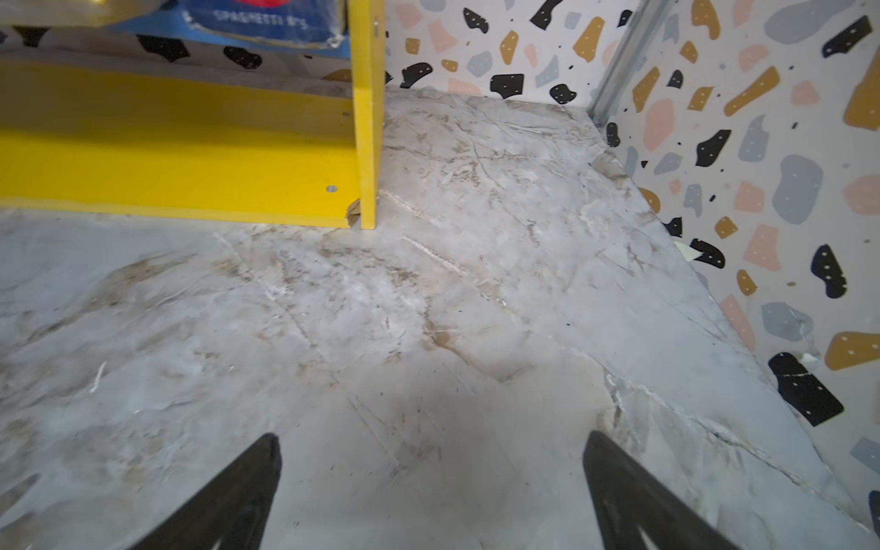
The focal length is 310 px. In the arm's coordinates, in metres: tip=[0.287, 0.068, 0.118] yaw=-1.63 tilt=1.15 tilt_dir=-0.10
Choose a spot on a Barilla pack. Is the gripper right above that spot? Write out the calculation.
Barilla pack: pixel (298, 24)
Where the gripper would land: (412, 491)
Error right in the image ≈ -0.065 m
Error up in the image ≈ 0.151 m
Image right, in the arm's axes = (cos(yaw), sin(yaw)) = (cos(-1.63), sin(-1.63)) = (-0.059, -0.998)
Image up, in the arm's axes = (-sin(yaw), cos(yaw)) = (0.998, -0.059)
Move = error right × image right + error up × image up = -0.065 × (-0.059, -0.998) + 0.151 × (0.998, -0.059) = (0.155, 0.056) m
New position = tip + move = (0.287, 0.068) + (0.155, 0.056) = (0.442, 0.124) m
Length of the move = √(0.155² + 0.056²) = 0.165 m
Lined up (within 0.02 m)? 0.165 ≥ 0.02, so no
